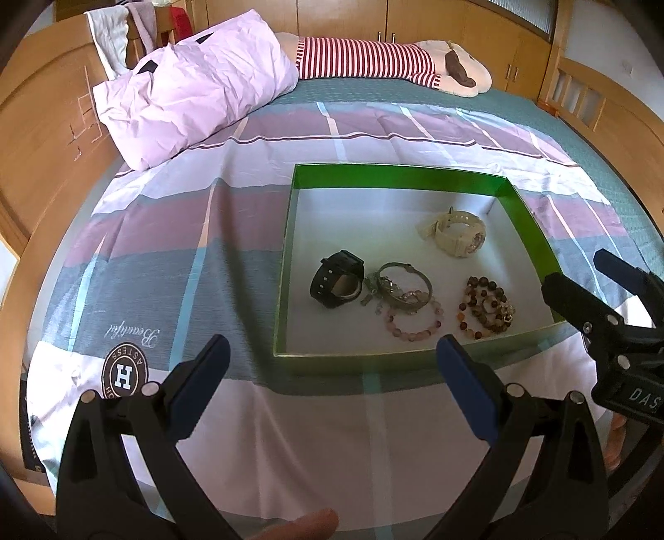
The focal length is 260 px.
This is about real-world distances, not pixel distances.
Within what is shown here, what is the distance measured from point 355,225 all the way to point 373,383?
0.599 ft

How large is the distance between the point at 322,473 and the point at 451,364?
0.153 m

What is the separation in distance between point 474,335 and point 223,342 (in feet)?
0.751

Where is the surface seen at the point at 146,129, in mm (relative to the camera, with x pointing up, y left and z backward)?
(276, 381, -365)

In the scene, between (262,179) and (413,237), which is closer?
(413,237)

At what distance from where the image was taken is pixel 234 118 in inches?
19.09

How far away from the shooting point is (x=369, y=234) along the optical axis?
298 mm

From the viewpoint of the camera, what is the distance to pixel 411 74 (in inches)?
28.27

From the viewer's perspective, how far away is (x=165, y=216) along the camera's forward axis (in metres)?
0.325

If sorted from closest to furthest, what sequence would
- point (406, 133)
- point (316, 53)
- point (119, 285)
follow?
point (119, 285) < point (406, 133) < point (316, 53)

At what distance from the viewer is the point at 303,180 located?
0.910 ft

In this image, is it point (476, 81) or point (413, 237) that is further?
point (476, 81)

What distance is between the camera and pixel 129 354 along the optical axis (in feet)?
0.671

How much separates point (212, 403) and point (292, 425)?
0.076 m

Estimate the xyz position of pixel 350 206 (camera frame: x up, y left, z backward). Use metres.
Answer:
(0.072, -0.022, -0.310)

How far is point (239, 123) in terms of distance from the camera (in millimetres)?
495

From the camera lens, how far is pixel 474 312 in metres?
0.235

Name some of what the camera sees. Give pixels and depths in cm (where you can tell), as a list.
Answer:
- striped plush toy (390,62): 68.9 cm
- plaid sheet (208,266): 27.3 cm
- brown bead bracelet (486,308)
- shallow green box (399,173): 27.1 cm
- pink pillow (187,87): 37.7 cm
- black watch (337,279)
